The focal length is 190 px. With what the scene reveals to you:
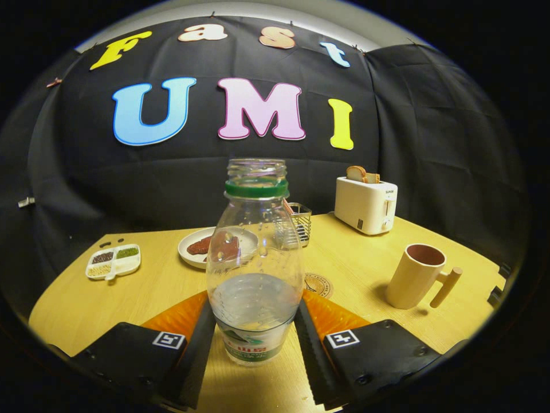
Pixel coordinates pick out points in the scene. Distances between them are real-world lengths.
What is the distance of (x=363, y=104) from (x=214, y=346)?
1.246 m

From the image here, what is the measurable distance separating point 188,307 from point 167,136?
0.586 meters

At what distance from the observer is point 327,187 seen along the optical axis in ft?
2.547

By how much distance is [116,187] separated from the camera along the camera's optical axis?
1.505ft

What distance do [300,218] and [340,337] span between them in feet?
1.197

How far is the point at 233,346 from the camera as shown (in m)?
0.101

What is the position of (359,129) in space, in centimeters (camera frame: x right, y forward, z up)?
(44.9, 83.7, 45.9)

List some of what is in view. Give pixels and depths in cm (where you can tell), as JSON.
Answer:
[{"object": "beige cup", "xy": [417, 275]}, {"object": "white toaster", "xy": [366, 203], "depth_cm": 47.1}, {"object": "clear plastic bottle", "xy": [256, 241]}, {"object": "round coaster", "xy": [318, 284], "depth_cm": 28.3}, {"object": "wooden table", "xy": [362, 258], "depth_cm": 36.7}, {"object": "white plate", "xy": [193, 261], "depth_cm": 32.7}]

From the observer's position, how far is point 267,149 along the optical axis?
24.86 inches

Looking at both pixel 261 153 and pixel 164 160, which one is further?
pixel 261 153

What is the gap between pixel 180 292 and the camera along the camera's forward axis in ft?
0.816

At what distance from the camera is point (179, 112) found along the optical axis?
483 millimetres

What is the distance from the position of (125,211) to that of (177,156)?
0.288 metres

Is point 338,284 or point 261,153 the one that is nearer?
point 338,284

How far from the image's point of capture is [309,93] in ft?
2.194

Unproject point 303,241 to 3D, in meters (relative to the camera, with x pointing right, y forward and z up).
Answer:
(0.069, 0.432, -0.095)

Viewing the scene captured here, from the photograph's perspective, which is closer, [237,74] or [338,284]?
[338,284]

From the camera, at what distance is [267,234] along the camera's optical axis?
0.090 meters
